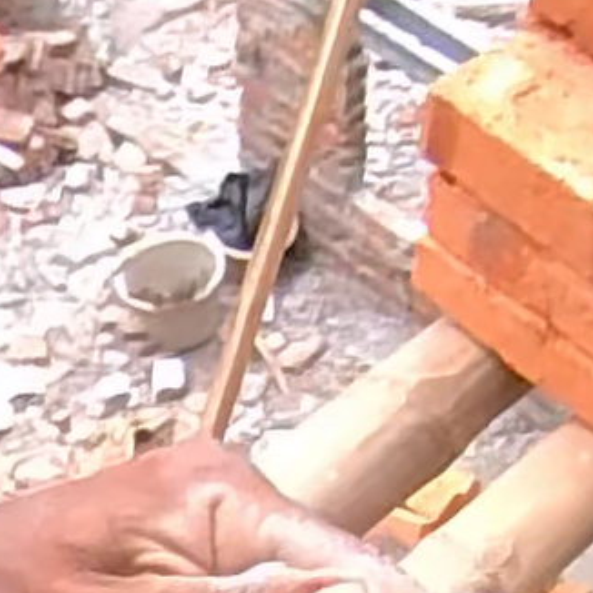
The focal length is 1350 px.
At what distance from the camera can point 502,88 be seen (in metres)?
0.65

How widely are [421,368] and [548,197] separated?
0.13 metres

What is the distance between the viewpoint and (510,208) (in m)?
0.65

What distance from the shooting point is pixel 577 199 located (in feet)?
2.00

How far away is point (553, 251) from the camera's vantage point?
640mm

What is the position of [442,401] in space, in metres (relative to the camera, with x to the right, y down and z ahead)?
(0.076, 0.054, 0.691)

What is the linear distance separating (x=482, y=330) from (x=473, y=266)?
0.117ft

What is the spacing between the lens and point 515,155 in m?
0.62

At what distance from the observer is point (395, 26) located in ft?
9.36

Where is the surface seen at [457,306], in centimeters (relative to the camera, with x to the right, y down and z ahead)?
(8.4, 0.5, 69.9)

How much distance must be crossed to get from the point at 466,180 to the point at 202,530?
40.4cm

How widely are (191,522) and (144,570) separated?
1.4 centimetres

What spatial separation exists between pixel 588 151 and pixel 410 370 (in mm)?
155

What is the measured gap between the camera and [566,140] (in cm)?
62.7

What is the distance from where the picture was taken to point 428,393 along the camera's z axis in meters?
0.69

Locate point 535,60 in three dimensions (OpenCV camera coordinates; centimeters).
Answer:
(12.0, -11.8, 67.4)

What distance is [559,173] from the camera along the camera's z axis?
0.61 metres

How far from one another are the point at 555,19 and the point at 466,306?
0.15 metres
